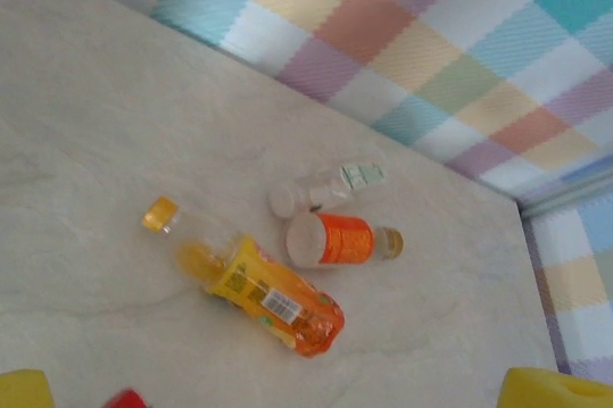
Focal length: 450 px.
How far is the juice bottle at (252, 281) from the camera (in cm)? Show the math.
Actual size: about 19.9 cm
Edges: (151, 206), (331, 341)
Size in the image = sqrt((331 - 151)^2 + (341 - 206)^2) = 225 px
Distance = focal length * actual size / size in the image = 450 * 19.9 / 225 = 39.8 cm
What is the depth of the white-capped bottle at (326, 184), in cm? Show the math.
Actual size: about 4.3 cm
Edges: (321, 170), (334, 207)
Size in the image = sqrt((334 - 321)^2 + (207 - 170)^2) = 39 px
Distance = focal length * actual size / size in the image = 450 * 4.3 / 39 = 49.6 cm
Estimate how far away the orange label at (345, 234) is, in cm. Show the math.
Actual size: about 4.8 cm
Edges: (345, 217), (345, 263)
Size in the image = 263 - 217 = 46 px
Distance = focal length * actual size / size in the image = 450 * 4.8 / 46 = 47.0 cm
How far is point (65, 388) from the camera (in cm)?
32.5
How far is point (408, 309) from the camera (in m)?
0.566
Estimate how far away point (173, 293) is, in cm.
40.0
